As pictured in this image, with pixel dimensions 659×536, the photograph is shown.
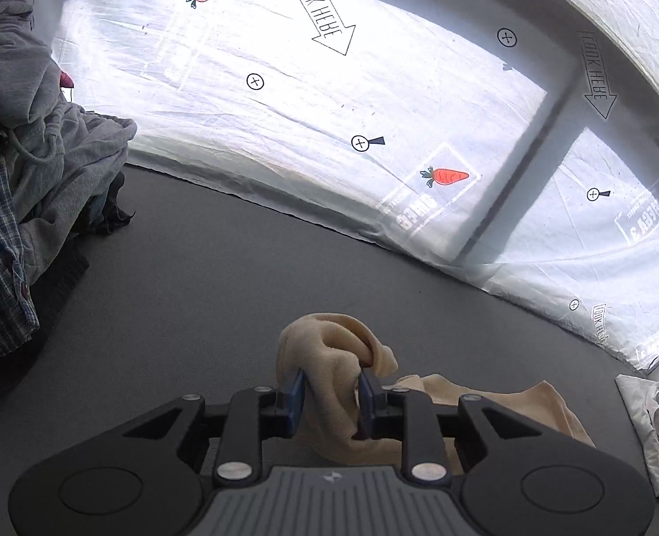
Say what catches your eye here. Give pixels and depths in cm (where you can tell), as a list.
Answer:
- plaid shirt [1,263]
- white printed sheet [332,108]: 45.3 cm
- grey hoodie [46,144]

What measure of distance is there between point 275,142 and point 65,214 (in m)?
0.36

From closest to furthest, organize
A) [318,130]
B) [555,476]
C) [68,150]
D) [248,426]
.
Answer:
[555,476] < [248,426] < [68,150] < [318,130]

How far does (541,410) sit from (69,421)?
1.846 feet

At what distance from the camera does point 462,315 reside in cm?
48.4

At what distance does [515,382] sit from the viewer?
1.343 ft

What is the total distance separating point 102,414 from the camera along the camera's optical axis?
210 millimetres

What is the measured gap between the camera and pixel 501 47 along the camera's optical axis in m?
0.33

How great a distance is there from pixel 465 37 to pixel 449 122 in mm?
136

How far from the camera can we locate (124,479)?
0.155ft

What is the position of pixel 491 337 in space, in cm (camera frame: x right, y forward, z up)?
(25.6, 46.9, -10.5)

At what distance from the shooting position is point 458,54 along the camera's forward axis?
356 mm

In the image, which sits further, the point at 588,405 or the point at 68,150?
the point at 588,405

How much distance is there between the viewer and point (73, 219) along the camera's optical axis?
0.699ft

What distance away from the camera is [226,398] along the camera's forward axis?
10.58 inches

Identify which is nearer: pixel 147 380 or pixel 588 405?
pixel 147 380

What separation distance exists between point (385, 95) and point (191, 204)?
32.5 cm

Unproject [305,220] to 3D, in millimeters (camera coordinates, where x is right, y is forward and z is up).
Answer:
(-38, 523, 76)
